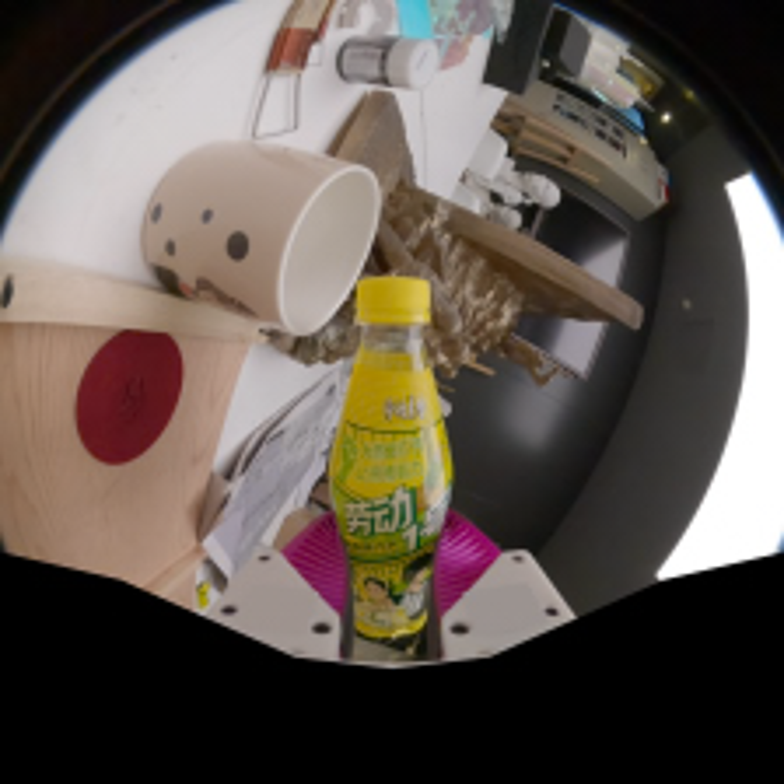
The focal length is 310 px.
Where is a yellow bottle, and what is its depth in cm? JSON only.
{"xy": [390, 463], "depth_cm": 10.6}
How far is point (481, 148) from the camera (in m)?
1.207
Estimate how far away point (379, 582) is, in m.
0.120
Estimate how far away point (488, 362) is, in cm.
227.8
